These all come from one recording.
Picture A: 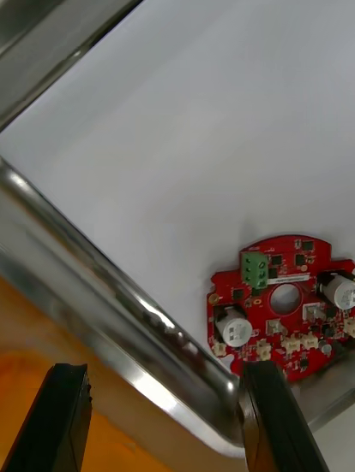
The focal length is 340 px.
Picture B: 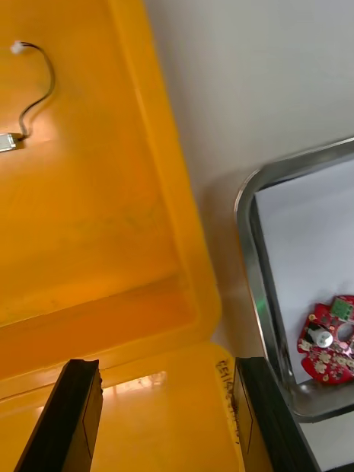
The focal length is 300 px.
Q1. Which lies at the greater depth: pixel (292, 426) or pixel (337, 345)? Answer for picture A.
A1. pixel (337, 345)

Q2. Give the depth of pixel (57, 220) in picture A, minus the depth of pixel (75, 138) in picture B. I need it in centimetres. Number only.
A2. -5.7

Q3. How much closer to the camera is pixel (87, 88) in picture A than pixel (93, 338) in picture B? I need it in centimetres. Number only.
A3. 7.2

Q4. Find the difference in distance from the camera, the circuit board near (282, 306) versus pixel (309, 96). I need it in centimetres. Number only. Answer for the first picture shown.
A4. 3.7

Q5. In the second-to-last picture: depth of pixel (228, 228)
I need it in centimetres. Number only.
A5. 17.9

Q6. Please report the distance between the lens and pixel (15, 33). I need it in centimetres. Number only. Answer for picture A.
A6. 10.5

